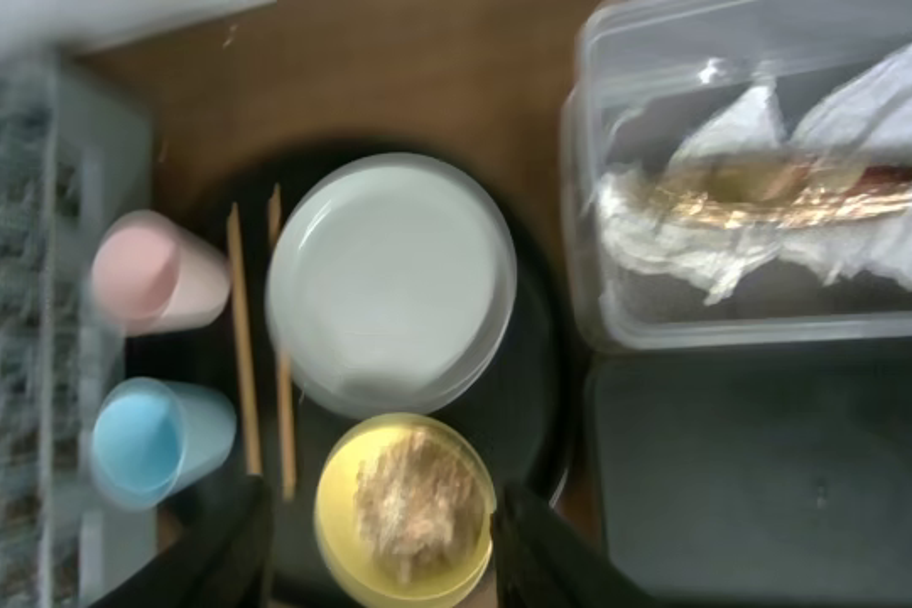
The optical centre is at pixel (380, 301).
Determine where the cup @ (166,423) lies with respect to the gripper's fingertips, reporting x, y, z in m with camera axes x right, y down, z forward. -> [-0.157, 0.054, 0.308]
